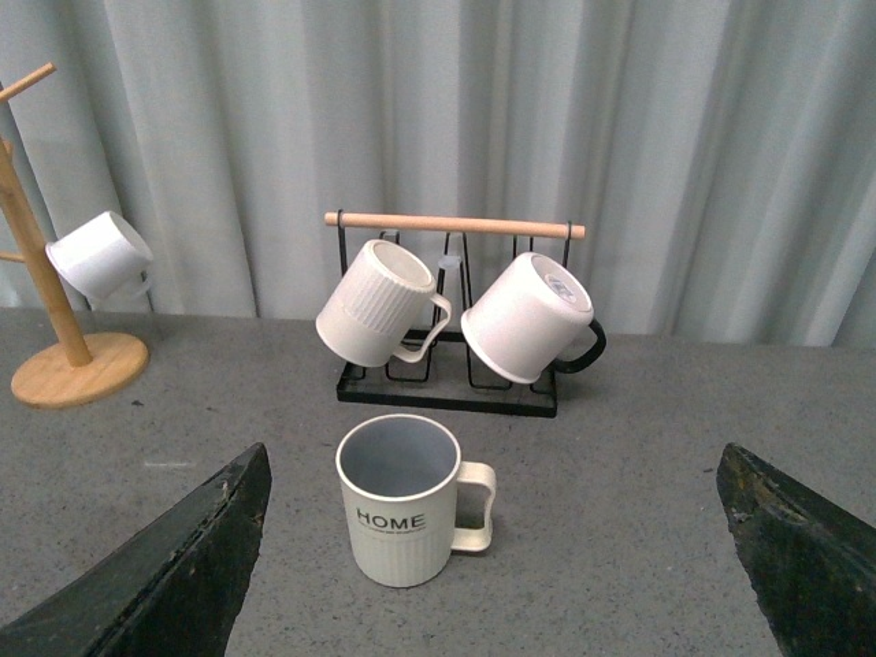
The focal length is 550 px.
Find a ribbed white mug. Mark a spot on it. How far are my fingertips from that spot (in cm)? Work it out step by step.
Where the fingertips would meet: pixel (481, 457), depth ≈ 10.0 cm
Ribbed white mug: pixel (377, 305), depth ≈ 47.8 cm
Forward = object depth - fingertip depth = 47.8 - 10.0 = 37.8 cm
Right of the fingertips ≈ -6.2 cm
Down from the fingertips ≈ -4.8 cm
Distance = √(forward² + right² + down²) = √(37.8² + (-6.2)² + (-4.8)²) = 38.6 cm
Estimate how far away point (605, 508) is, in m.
0.45
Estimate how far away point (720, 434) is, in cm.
52.4
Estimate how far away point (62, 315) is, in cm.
56.0
